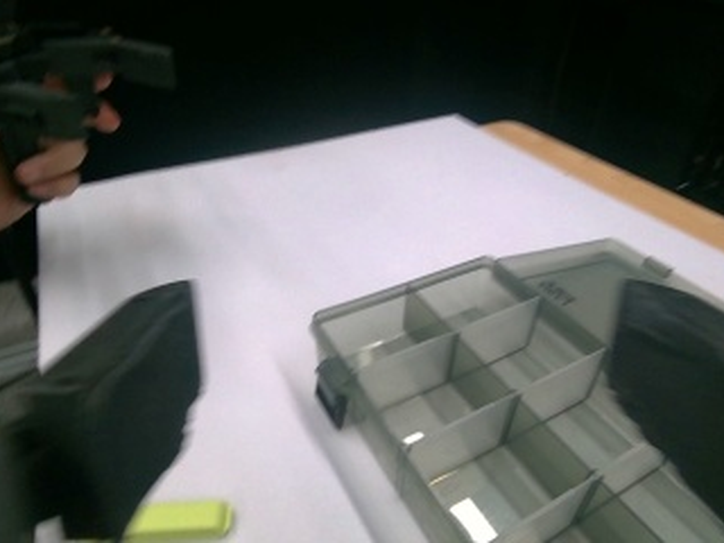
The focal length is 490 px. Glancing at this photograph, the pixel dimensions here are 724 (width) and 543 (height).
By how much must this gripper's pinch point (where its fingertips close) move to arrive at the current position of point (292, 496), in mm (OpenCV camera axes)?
(-41, 100, 122)

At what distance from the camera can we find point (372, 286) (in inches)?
14.43

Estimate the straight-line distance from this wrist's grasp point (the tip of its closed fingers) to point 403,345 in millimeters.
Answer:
207

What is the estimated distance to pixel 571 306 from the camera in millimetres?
328

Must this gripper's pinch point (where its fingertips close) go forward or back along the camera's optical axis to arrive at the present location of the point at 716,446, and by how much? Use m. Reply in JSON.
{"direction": "back", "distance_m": 0.041}

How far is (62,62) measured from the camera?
30.5cm

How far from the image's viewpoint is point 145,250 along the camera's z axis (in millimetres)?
401

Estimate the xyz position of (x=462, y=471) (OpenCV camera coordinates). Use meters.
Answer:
(0.050, 0.099, 0.243)

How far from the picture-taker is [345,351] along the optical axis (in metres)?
0.304

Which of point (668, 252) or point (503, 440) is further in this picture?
point (668, 252)

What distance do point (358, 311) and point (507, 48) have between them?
1188 millimetres

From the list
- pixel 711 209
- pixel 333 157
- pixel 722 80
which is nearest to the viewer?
pixel 333 157

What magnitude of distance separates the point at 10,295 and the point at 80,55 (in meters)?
1.329

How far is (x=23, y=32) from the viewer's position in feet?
0.978

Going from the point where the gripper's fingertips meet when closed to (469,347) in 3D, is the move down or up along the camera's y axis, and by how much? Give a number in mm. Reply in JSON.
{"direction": "down", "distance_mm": 31}

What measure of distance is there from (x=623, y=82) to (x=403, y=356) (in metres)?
1.518

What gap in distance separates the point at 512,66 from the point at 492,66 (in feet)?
0.251

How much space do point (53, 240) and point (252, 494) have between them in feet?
0.993

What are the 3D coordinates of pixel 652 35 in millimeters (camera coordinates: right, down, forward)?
(795, -647, 1339)

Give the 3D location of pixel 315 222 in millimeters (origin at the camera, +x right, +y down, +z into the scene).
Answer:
(-41, -43, 438)

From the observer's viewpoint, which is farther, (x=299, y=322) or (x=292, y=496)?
(x=299, y=322)

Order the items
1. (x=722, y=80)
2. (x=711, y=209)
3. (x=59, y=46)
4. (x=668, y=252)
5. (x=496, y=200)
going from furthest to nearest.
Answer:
1. (x=711, y=209)
2. (x=722, y=80)
3. (x=496, y=200)
4. (x=668, y=252)
5. (x=59, y=46)

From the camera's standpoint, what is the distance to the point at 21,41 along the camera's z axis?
0.295m

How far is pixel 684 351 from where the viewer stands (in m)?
0.077

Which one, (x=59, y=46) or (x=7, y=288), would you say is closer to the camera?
(x=59, y=46)

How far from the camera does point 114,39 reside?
323 millimetres

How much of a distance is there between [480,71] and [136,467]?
1319 mm
